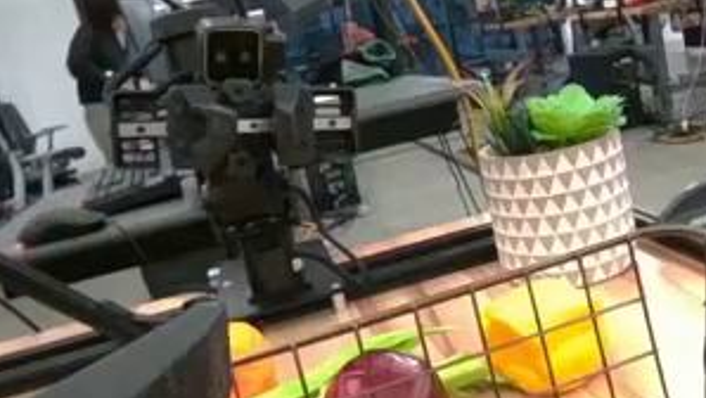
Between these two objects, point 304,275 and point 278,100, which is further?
point 304,275

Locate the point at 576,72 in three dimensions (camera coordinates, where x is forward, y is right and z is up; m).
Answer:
(5.146, 1.538, 0.867)

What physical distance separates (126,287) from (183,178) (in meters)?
0.201

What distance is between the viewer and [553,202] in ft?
2.134

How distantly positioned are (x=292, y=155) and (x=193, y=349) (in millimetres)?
465

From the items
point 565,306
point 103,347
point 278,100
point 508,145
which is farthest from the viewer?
point 103,347

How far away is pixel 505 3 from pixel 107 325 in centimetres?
506.1

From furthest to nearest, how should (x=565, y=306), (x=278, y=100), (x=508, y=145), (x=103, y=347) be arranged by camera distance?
1. (x=103, y=347)
2. (x=508, y=145)
3. (x=278, y=100)
4. (x=565, y=306)

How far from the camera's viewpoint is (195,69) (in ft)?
2.049

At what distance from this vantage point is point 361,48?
1536 mm

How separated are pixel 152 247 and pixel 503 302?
0.661 m

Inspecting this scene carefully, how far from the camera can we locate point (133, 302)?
3.414ft

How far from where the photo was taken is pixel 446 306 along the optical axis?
69.6 centimetres

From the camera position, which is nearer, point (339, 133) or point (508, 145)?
point (339, 133)

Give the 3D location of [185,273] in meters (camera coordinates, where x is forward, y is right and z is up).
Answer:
(1.080, -0.228, -0.103)

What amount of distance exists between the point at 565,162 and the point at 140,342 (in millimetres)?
589

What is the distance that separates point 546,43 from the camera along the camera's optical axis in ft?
18.007

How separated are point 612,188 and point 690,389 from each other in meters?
0.231

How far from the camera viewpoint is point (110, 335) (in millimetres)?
742

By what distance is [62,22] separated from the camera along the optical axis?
5656mm

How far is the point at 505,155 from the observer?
0.679m

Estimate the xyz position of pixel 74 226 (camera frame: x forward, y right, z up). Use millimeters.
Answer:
(1067, -375, -37)

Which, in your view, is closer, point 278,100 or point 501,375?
point 501,375
